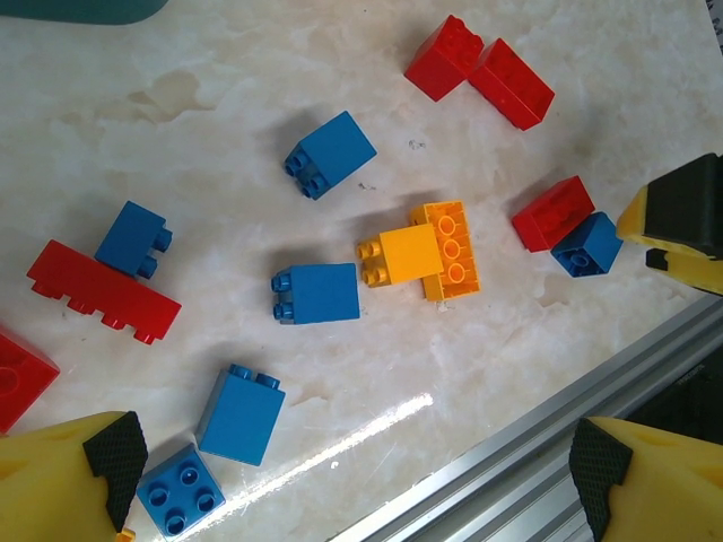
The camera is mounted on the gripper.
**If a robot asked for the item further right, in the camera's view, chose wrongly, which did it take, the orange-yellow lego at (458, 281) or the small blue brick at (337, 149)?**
the small blue brick

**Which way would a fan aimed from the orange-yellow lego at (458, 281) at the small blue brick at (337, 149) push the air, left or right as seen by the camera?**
left

